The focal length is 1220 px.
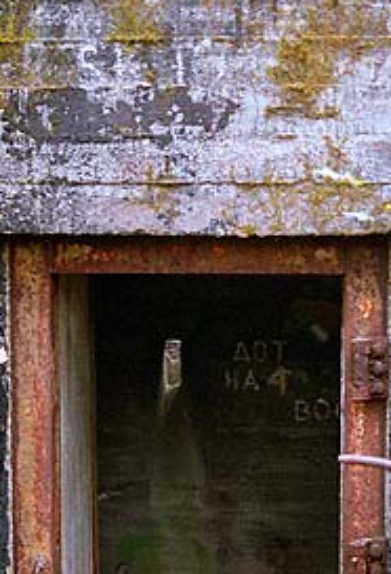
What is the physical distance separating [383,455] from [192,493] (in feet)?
9.91

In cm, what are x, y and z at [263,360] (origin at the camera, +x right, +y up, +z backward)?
(42, -45, -742)

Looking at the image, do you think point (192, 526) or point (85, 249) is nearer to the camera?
point (85, 249)

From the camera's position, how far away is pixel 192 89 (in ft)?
14.6

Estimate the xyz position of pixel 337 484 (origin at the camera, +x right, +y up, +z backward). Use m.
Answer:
(0.86, -1.19, -7.33)

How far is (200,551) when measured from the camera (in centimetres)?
749

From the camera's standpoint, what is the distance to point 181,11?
4430 millimetres

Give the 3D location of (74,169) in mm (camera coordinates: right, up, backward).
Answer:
(-441, 429, -4504)

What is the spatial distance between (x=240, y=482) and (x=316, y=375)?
0.81 metres

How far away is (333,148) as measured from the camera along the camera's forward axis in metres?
4.41

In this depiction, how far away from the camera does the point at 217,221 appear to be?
4474 mm

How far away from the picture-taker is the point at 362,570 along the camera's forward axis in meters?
4.63

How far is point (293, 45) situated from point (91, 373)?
7.00 feet

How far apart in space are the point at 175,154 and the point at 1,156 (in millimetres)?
647

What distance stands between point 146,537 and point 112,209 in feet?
11.7

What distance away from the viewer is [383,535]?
4.66m

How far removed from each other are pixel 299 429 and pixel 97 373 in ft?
4.23

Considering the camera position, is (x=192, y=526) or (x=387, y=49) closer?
(x=387, y=49)

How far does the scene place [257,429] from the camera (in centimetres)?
742

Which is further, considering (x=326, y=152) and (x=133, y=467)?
(x=133, y=467)

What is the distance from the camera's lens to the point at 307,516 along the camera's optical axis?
7.38m
